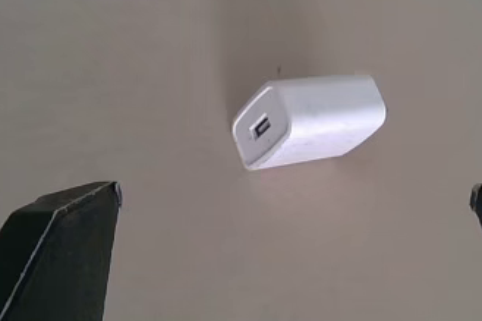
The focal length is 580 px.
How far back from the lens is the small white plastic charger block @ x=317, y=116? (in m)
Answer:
0.208
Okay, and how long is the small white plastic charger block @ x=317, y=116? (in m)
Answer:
0.059
